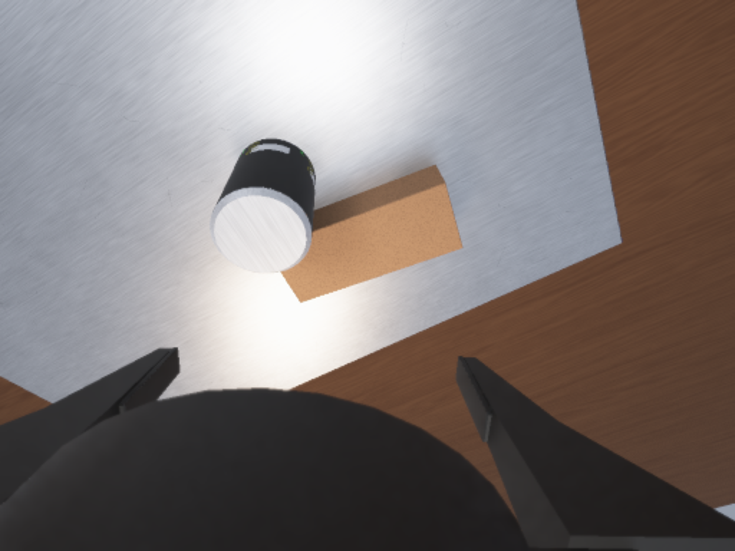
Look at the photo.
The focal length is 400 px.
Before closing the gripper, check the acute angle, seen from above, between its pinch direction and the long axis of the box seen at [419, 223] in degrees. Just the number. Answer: 23
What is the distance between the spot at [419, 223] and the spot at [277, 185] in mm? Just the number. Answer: 146
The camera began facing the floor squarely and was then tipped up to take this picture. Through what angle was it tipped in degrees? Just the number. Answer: 38
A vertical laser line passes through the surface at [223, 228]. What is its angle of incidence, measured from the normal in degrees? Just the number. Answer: 0
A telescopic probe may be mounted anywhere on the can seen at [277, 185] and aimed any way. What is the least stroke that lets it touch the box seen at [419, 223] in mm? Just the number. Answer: 10
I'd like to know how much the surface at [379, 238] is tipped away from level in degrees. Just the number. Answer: 0
